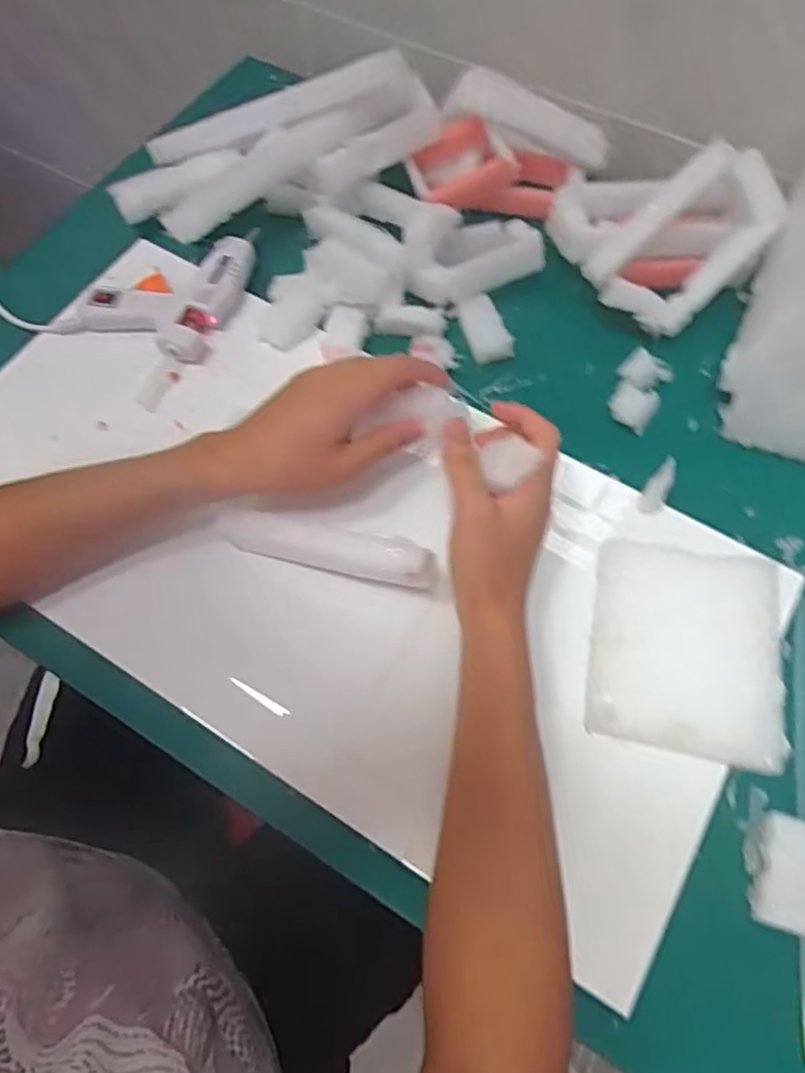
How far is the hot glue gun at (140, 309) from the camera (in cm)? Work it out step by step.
Opposite edges: (52, 330), (256, 257)
Physical span ≈ 17.6 cm
Span in pixels = sqrt((256 - 52)^2 + (330 - 257)^2) = 217 px
Focal length ≈ 680 px
Depth = focal length * physical span / span in pixels = 680 * 17.6 / 217 = 55.2 cm
